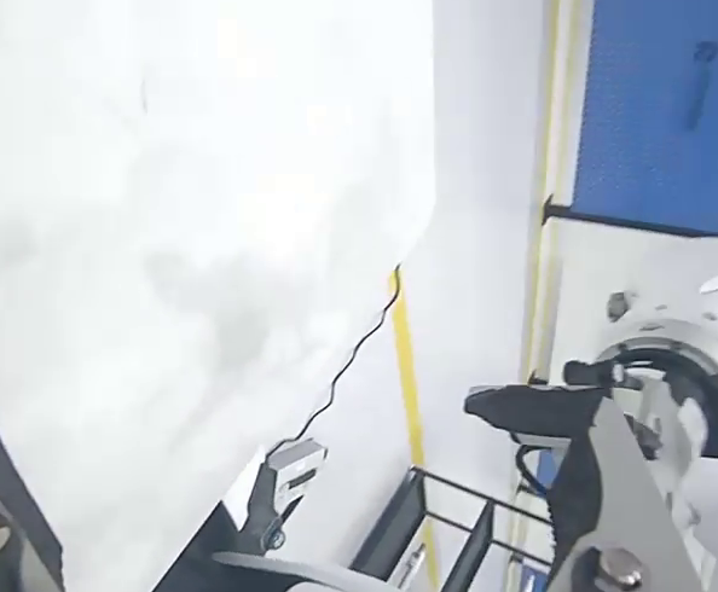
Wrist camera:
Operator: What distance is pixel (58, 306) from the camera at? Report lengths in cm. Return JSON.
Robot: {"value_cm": 28.2}
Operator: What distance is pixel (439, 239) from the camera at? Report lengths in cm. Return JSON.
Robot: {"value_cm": 235.1}
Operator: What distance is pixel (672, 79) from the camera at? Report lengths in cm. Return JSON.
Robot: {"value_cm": 286.9}
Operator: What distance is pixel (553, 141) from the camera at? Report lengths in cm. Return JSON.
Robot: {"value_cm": 332.2}
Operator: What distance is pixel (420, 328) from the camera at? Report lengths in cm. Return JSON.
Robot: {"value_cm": 237.2}
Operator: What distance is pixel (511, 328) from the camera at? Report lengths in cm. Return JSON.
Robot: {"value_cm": 358.8}
